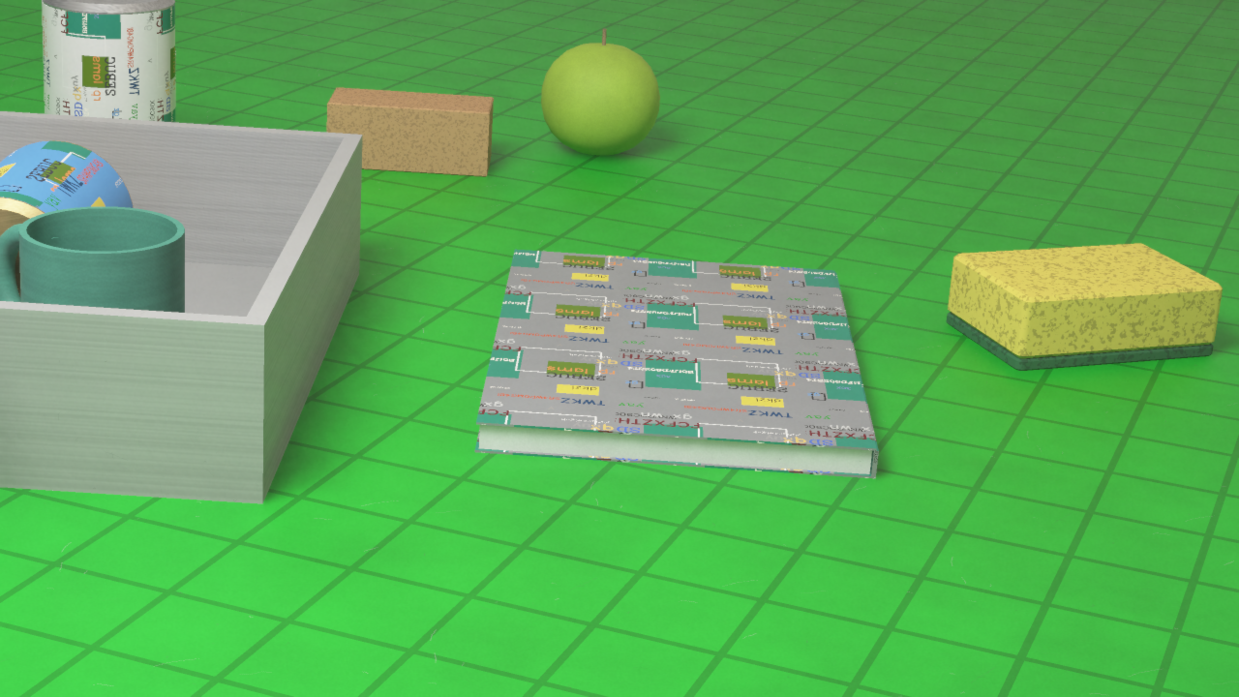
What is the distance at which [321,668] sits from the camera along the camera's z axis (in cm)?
75.0

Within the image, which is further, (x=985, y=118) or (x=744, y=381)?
(x=985, y=118)

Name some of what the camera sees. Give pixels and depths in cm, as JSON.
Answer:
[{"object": "sponge", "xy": [1082, 306], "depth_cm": 107.8}]

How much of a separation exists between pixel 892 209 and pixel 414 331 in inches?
14.99

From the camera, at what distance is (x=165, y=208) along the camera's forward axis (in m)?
1.138

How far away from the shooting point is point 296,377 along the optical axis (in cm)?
94.8

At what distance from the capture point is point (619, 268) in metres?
1.148

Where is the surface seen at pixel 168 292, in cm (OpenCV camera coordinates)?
(-18.9, -2.3, 92.7)

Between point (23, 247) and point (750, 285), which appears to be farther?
point (750, 285)

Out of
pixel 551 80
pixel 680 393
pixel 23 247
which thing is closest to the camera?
pixel 23 247

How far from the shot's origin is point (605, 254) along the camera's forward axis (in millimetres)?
1217

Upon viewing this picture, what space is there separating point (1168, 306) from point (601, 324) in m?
0.283

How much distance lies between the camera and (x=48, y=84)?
125.4cm

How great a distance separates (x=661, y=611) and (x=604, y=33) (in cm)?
66.0

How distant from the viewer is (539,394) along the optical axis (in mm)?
969

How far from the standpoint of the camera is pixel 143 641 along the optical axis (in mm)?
761

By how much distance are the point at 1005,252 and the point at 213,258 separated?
40.9 cm

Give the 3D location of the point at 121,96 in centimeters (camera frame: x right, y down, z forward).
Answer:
(-28.0, -14.2, 124.4)
